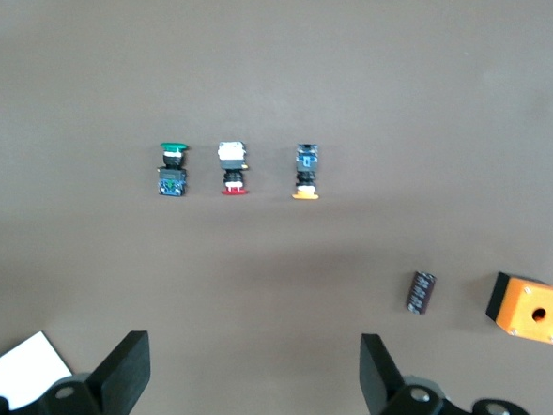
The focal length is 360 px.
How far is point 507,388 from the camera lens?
1.975 feet

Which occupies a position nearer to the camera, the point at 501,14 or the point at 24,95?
the point at 501,14

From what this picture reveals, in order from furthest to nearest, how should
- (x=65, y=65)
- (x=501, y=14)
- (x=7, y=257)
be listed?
(x=7, y=257) > (x=65, y=65) > (x=501, y=14)

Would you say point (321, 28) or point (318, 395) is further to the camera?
point (318, 395)

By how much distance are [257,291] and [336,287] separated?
129 millimetres

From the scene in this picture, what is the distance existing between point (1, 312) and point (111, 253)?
225 mm

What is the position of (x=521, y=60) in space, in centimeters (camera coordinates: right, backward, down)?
(36.1, -52.6, -21.6)

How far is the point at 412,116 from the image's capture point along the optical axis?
0.545m

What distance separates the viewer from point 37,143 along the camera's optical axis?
575 millimetres

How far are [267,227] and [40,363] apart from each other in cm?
42.4

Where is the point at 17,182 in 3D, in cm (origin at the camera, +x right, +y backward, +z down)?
(-41.6, -58.5, -4.0)

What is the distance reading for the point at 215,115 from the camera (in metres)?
0.558

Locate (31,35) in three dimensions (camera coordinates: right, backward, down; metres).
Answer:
(-0.369, -0.551, -0.260)

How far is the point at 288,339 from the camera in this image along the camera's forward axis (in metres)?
0.605

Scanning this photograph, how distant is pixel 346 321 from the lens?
23.48 inches

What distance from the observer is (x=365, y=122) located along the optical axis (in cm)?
54.9

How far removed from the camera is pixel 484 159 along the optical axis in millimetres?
549

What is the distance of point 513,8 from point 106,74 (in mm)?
607

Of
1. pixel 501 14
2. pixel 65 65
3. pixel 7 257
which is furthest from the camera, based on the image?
pixel 7 257

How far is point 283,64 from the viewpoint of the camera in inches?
21.34

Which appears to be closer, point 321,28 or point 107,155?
point 321,28

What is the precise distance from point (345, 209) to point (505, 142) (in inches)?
10.32

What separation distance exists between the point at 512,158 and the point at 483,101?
97 millimetres
